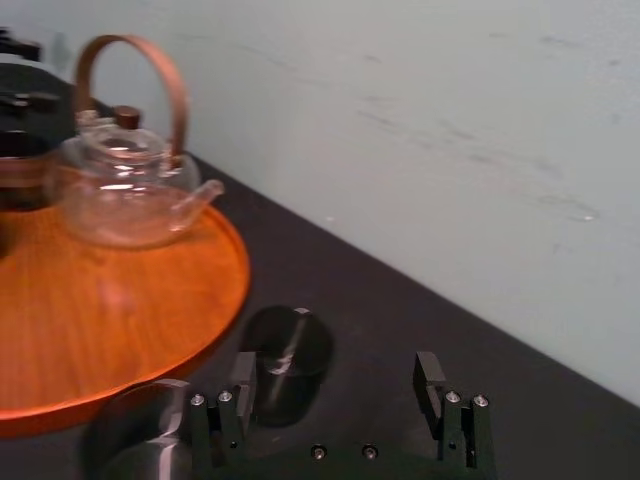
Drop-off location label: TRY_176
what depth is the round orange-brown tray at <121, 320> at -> Approximately 315 millimetres
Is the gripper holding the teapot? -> No, the gripper is not holding the teapot.
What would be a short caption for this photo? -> Teapot and cups beside a robot gripper
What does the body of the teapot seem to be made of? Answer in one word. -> Glass
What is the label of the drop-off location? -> The drop-off location label is TRY_176.
